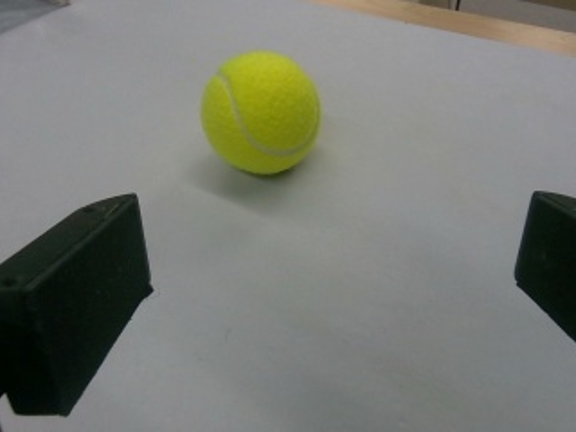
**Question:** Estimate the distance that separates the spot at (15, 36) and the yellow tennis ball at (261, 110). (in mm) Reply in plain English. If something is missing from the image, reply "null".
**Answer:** The distance is about 314 millimeters.

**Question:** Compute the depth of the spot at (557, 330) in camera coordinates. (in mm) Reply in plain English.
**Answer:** Looks like 165 millimeters.

